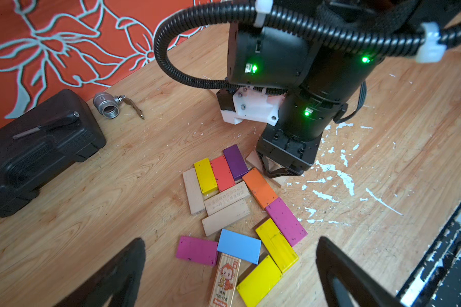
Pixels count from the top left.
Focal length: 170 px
Q: If a vertical line is drawn on the image halfway between the yellow block at (274, 240) and the plain block at (197, 250), is the yellow block at (274, 240) to its right or left?
A: right
Q: Picture a shutter sliding down over the image from the top. Which gets covered first: the orange block at (263, 193) or the plain block at (197, 250)?
A: the orange block
Q: To push the yellow block at (274, 240) toward the plain block at (197, 250), which side of the yellow block at (274, 240) does my hand go on, left or right, from the camera's view?
A: right
